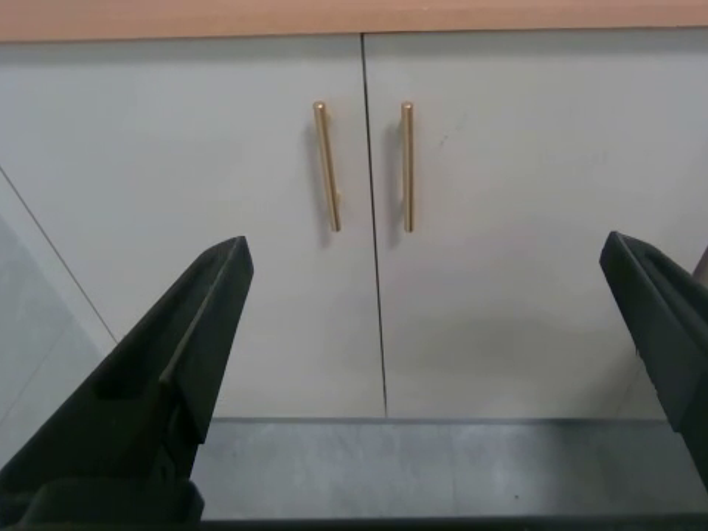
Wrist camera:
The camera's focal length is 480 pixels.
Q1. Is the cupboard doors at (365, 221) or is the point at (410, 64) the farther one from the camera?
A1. The cupboard doors at (365, 221)

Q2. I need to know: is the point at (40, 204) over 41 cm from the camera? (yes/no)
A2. Yes

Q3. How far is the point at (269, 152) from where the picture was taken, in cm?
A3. 48.6 cm

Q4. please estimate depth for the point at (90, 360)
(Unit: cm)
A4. 70.0 cm

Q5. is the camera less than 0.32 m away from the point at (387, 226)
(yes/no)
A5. No

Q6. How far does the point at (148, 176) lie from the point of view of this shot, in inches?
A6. 20.4 in

